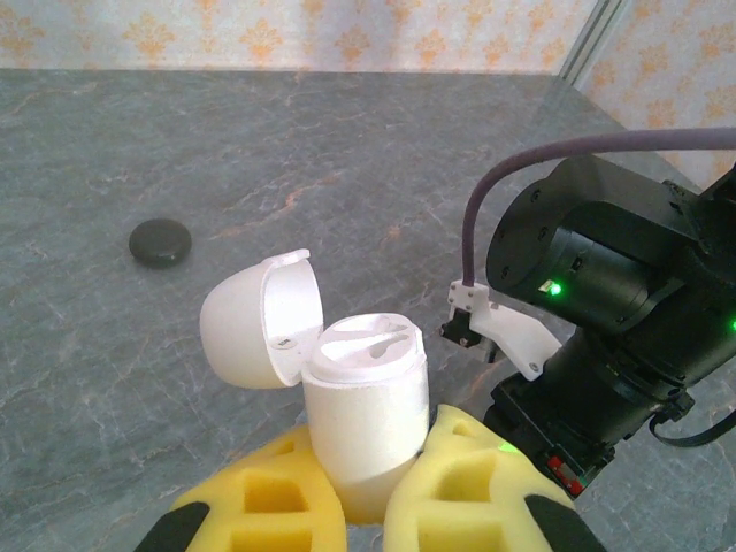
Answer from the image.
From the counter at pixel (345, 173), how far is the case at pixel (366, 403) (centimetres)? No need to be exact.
about 48 cm

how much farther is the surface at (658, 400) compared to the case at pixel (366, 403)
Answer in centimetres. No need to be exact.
about 16 cm

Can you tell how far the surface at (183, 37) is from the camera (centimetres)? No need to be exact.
about 58 cm

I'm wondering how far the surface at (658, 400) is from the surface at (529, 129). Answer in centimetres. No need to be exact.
about 57 cm

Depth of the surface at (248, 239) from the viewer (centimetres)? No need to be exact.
about 42 cm

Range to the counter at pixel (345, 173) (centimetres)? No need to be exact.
about 53 cm

